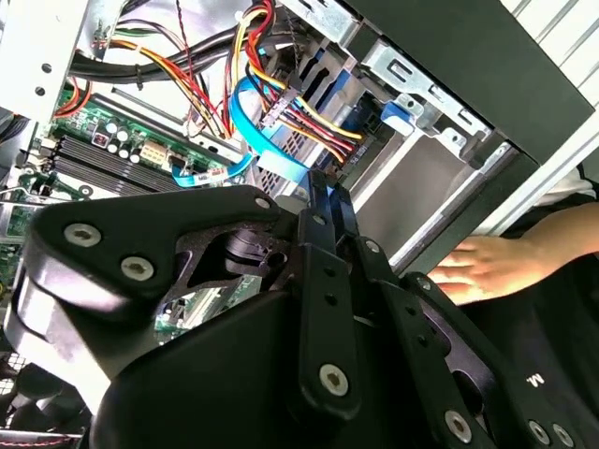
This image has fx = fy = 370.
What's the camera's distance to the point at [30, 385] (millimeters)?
311
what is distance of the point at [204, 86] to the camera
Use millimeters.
285
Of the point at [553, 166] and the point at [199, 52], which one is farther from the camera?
point at [553, 166]
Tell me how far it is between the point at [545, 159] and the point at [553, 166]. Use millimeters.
296
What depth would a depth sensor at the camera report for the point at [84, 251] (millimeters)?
66
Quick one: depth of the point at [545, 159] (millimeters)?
197
